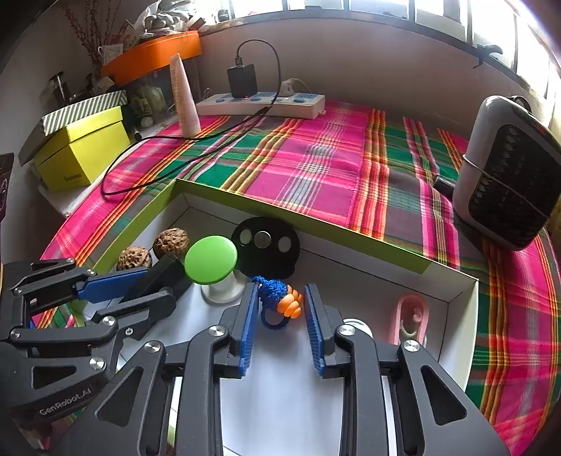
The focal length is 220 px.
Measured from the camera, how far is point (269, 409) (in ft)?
0.297

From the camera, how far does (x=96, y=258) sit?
0.168 meters

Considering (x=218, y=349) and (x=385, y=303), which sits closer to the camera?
(x=218, y=349)

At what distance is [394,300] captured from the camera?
0.121 m

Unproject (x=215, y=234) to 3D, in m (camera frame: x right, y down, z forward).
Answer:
(-0.051, -0.001, 0.170)

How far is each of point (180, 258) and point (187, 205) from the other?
66 mm

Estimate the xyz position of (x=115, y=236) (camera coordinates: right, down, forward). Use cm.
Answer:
(-17.7, 0.1, 18.5)

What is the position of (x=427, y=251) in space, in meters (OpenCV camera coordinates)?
(0.119, 0.013, 0.144)

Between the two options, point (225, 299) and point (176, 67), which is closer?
point (225, 299)

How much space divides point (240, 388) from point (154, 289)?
3.10 inches

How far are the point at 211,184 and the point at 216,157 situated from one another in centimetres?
5.9

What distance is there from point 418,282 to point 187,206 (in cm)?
20.0

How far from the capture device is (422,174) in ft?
0.671

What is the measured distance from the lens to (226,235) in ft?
0.550

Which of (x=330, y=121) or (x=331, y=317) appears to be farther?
(x=330, y=121)

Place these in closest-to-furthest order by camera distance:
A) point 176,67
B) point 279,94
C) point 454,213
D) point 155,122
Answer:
point 454,213, point 176,67, point 279,94, point 155,122

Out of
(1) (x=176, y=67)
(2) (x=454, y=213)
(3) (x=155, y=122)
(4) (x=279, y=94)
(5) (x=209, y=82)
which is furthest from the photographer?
(5) (x=209, y=82)

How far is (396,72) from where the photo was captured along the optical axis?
0.299 m

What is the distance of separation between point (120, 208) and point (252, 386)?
24.6 centimetres

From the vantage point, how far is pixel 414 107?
0.330 m

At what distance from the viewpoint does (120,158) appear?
0.309m

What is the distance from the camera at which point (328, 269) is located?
141 mm

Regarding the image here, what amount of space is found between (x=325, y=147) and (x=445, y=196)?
6.07 inches
